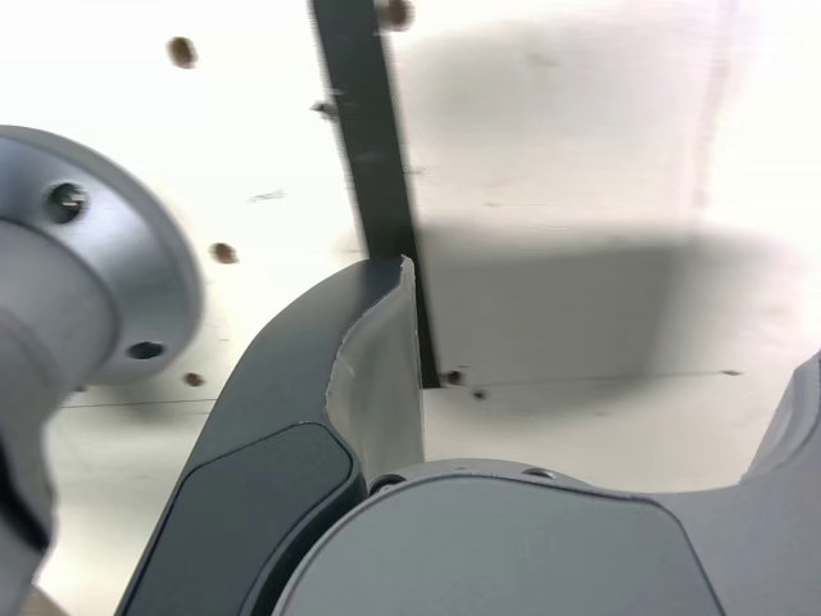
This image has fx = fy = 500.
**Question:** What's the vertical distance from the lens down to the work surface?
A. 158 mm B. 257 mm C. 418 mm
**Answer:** A

